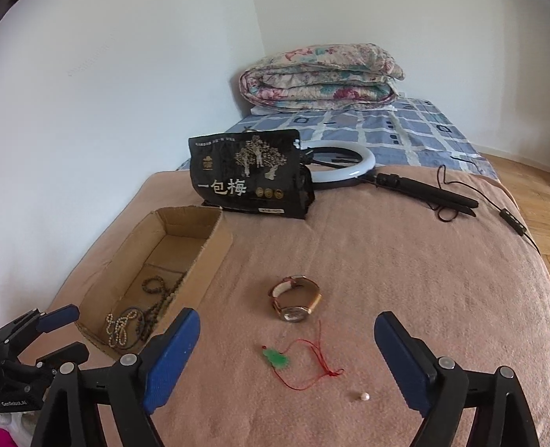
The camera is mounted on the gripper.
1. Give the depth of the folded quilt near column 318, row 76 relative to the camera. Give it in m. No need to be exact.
0.93
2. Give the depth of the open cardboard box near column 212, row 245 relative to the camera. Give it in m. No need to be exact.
0.33
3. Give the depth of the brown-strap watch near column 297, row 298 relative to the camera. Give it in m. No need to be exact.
0.28
